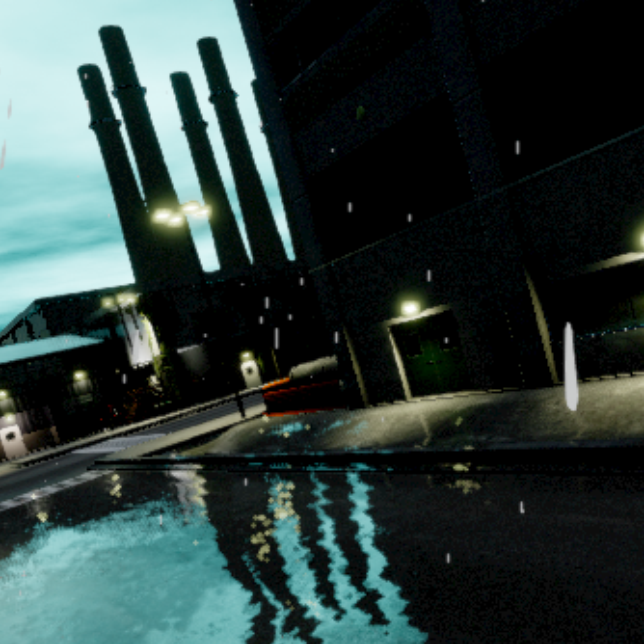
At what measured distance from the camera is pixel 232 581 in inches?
330

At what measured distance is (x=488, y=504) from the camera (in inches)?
319

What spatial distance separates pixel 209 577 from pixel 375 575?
2941mm

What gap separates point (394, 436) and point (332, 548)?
8.07 metres

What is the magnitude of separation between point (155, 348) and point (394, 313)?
124 feet

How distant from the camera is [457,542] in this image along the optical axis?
713 cm

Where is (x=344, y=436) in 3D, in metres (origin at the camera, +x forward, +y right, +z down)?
(18.41, 0.78, 3.49)

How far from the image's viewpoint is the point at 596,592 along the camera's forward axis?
496cm

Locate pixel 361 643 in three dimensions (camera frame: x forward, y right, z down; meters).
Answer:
(5.54, 0.39, 2.99)

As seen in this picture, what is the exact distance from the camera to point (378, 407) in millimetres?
20485

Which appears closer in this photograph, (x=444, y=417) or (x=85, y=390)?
(x=444, y=417)

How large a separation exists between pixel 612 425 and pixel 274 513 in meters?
6.40

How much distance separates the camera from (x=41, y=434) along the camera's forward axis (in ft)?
192

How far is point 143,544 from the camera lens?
39.4 ft

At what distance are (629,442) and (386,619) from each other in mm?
4367

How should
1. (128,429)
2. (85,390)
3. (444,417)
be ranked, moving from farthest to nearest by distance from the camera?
(85,390) → (128,429) → (444,417)

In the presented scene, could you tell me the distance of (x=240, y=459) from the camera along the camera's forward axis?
17.7 m

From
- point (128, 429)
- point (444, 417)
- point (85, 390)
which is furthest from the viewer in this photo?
point (85, 390)

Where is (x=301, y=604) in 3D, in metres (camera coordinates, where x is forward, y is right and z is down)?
(6.87, -0.19, 3.20)

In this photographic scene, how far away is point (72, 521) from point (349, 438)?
7432 millimetres

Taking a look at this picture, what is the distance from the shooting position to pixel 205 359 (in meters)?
57.7
